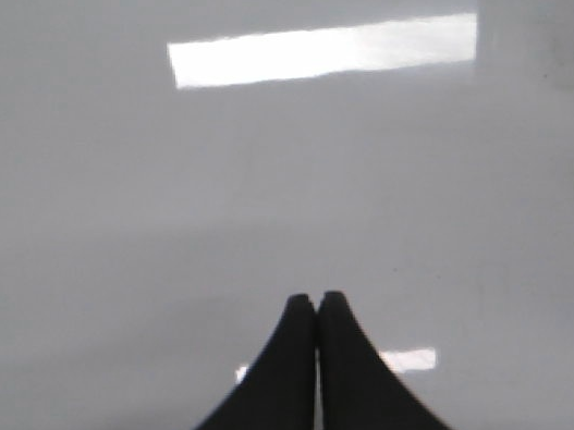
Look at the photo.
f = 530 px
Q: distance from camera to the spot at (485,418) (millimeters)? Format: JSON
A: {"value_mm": 174}
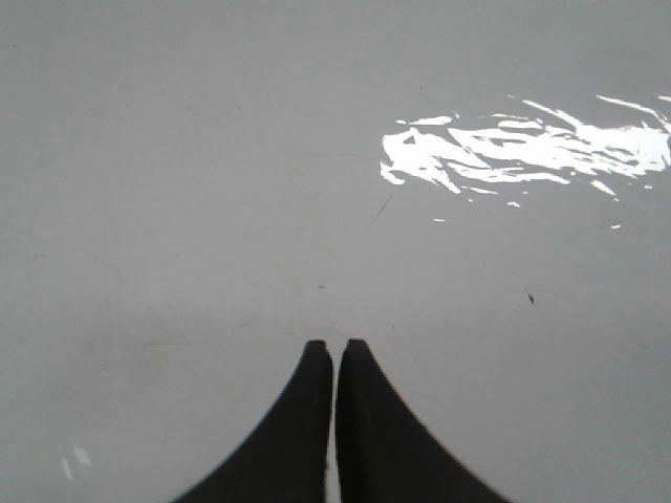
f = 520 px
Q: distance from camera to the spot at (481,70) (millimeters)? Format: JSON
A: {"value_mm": 242}
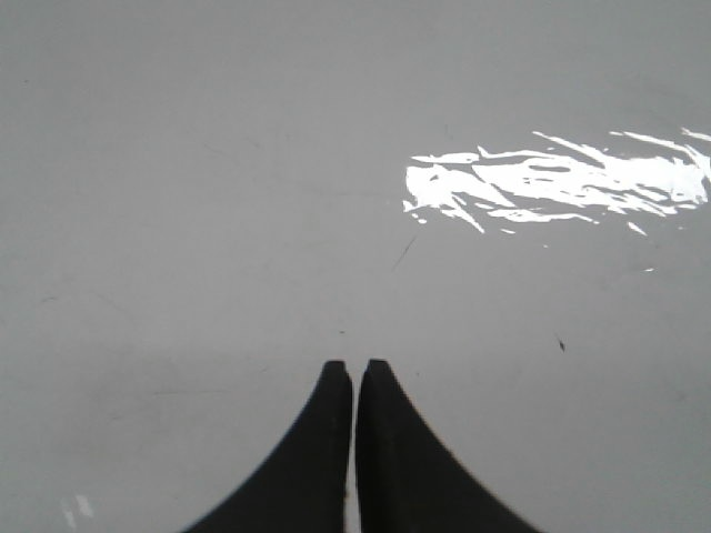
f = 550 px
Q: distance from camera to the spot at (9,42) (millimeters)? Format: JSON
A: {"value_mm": 263}
